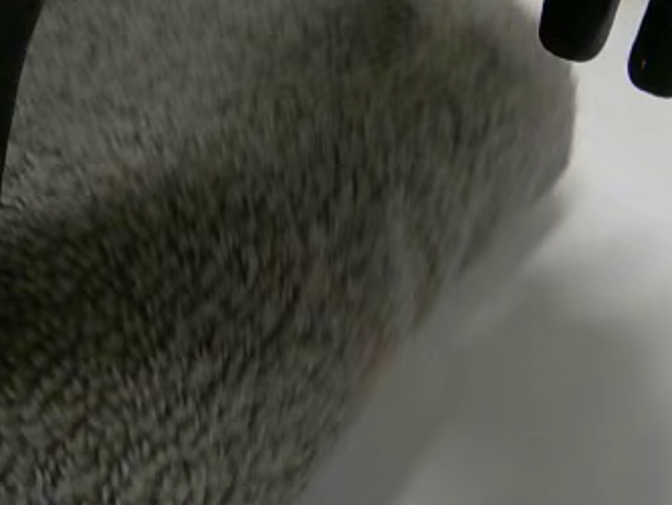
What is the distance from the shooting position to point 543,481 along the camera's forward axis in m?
0.195

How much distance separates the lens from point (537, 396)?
0.709 ft

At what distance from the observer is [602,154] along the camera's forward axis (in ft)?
1.071

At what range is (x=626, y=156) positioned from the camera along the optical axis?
327 mm

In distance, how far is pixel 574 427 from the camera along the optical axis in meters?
0.208

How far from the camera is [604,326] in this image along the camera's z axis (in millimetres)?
236
